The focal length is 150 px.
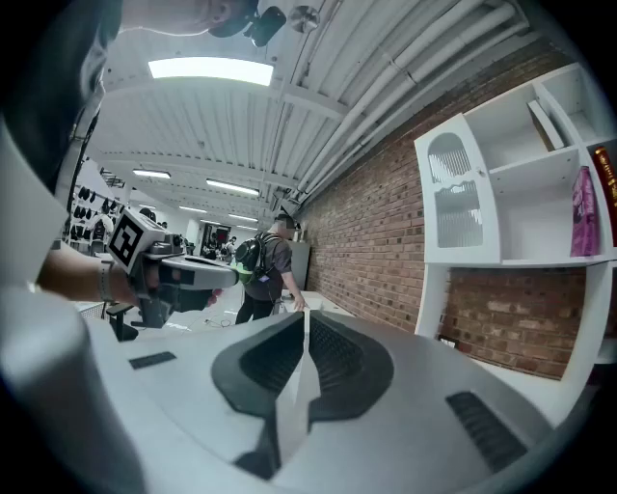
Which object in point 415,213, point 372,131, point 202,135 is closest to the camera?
point 415,213

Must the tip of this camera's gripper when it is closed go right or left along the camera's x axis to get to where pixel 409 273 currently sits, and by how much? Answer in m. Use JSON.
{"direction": "right", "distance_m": 0.696}

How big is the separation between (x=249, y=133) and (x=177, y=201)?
3.45 metres

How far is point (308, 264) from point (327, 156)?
5.960 feet

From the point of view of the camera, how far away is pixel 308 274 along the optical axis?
258.6 centimetres

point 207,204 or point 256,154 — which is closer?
point 256,154

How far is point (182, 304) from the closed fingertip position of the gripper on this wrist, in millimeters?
179

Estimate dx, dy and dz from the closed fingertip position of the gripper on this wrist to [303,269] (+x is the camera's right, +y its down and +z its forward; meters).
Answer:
(-0.076, 0.432, 2.425)

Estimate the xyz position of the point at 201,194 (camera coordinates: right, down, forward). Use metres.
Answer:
(-2.931, -1.308, 3.377)

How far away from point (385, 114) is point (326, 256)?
5.977ft

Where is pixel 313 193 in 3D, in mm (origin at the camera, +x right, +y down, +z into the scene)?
(127, -1045, 3041)

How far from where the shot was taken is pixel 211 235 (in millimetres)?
3586

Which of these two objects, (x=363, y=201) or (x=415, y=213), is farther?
(x=363, y=201)

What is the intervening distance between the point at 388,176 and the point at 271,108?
1543mm

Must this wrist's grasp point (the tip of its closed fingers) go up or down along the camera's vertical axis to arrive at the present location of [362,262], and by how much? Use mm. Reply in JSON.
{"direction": "down", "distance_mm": 147}

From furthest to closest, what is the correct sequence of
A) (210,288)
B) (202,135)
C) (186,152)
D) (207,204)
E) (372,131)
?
(207,204)
(186,152)
(202,135)
(372,131)
(210,288)

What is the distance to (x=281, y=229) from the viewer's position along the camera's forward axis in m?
1.45

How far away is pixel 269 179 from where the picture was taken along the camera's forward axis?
2809 millimetres

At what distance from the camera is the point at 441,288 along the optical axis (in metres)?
0.56

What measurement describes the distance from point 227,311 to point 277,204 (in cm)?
265.7

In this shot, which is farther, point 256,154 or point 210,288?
point 256,154

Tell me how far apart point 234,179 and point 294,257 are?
2.24m

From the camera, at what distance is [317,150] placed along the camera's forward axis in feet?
6.71

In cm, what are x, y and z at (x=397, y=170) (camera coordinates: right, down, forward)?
(76.6, -61.3, 105.8)

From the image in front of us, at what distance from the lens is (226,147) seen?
2026mm

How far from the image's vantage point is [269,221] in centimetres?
404.8

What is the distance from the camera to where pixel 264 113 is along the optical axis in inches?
55.75
